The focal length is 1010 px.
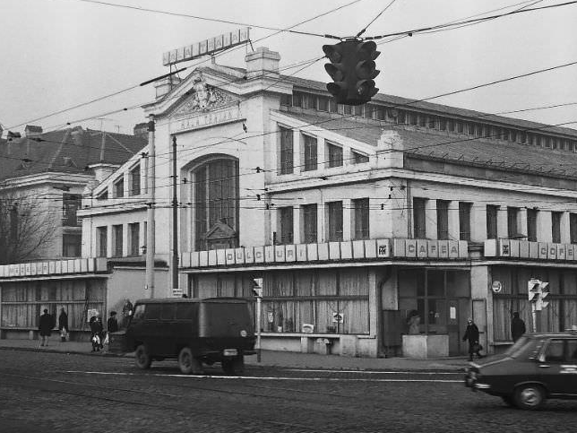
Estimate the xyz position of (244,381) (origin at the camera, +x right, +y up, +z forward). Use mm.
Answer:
(-1185, -4404, 26983)

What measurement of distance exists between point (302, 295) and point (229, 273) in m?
5.90

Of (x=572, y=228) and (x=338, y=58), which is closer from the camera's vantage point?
(x=338, y=58)

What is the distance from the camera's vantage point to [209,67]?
53.2m

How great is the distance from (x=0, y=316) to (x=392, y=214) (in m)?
28.9

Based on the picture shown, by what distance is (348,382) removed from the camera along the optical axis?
27.0 metres

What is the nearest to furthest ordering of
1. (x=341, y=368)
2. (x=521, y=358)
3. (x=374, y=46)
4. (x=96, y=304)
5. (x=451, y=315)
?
(x=374, y=46) < (x=521, y=358) < (x=341, y=368) < (x=451, y=315) < (x=96, y=304)

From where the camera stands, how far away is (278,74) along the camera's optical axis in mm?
51084

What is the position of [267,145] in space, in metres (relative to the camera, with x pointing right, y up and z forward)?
(-1.05, 3.53, 50.37)

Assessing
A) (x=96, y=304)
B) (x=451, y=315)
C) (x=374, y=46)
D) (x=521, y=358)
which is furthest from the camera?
(x=96, y=304)

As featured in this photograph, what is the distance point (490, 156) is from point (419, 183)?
9.31 metres

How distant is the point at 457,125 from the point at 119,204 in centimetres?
2106

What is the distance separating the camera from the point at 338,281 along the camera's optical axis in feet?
144

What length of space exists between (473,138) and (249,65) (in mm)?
14124

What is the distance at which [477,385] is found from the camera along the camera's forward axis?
66.0 ft

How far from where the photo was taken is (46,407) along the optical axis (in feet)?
64.8

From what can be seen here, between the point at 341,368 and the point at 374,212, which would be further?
the point at 374,212

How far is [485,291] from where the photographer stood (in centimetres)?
4306

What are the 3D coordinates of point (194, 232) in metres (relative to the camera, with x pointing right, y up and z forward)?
(-5.20, -0.90, 56.04)

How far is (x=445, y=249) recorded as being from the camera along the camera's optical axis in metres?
42.3

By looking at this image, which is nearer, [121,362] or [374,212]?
[121,362]

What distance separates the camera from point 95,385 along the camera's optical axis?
2472 cm

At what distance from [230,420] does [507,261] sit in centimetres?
2764
